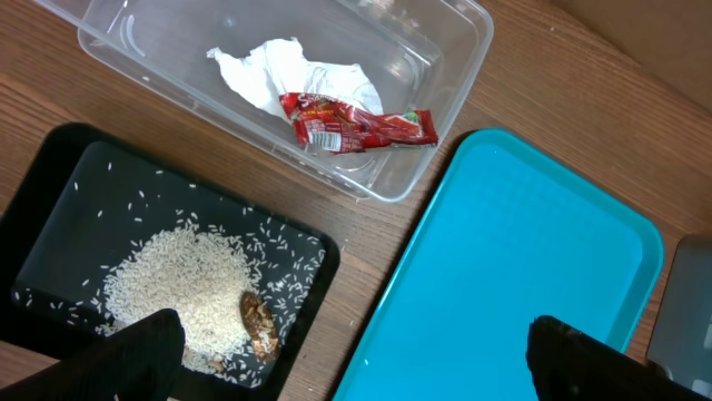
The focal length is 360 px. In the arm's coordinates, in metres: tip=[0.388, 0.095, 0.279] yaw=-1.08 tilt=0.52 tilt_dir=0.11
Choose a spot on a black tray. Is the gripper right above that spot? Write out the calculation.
Black tray: pixel (82, 241)
Going straight down, the gripper lands at: (299, 239)
Error right in the picture: about -0.197 m
Error up in the picture: about 0.000 m
Picture right, in the arm's axes = (cos(yaw), sin(yaw)) = (cos(-1.08), sin(-1.08)) = (0.471, -0.882)
Picture up, in the arm's axes = (-sin(yaw), cos(yaw)) = (0.882, 0.471)
Move = error right * picture right + error up * picture up = -0.197 * (0.471, -0.882) + 0.000 * (0.882, 0.471) = (-0.093, 0.174) m
Goal = tip + move = (0.388, 0.095) + (-0.093, 0.174) = (0.295, 0.269) m
Length of the move = sqrt((-0.093)^2 + 0.174^2) = 0.197 m
Lined up (within 0.02 m)? 0.197 >= 0.02, so no
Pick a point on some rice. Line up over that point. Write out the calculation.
Rice: pixel (186, 273)
Going straight down, the gripper lands at: (299, 239)
Error right in the picture: about -0.107 m
Error up in the picture: about -0.032 m
Picture right, in the arm's axes = (cos(yaw), sin(yaw)) = (cos(-1.08), sin(-1.08)) = (0.471, -0.882)
Picture up, in the arm's axes = (-sin(yaw), cos(yaw)) = (0.882, 0.471)
Move = error right * picture right + error up * picture up = -0.107 * (0.471, -0.882) + (-0.032) * (0.882, 0.471) = (-0.079, 0.079) m
Goal = tip + move = (0.388, 0.095) + (-0.079, 0.079) = (0.309, 0.174) m
Length of the move = sqrt((-0.079)^2 + 0.079^2) = 0.112 m
Lined up before moving (within 0.02 m)? 0.112 >= 0.02, so no
